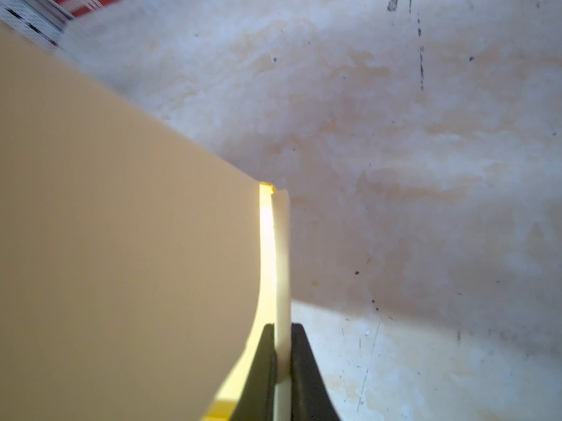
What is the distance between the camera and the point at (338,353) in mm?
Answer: ~176 millimetres
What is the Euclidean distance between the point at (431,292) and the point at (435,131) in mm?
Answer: ~115 millimetres
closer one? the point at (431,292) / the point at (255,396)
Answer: the point at (255,396)
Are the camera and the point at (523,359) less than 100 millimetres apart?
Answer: no
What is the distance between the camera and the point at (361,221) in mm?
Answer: ~192 millimetres
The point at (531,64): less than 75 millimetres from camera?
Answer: no
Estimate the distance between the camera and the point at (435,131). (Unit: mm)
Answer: ~187 millimetres
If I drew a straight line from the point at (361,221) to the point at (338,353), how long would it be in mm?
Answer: ~94 millimetres
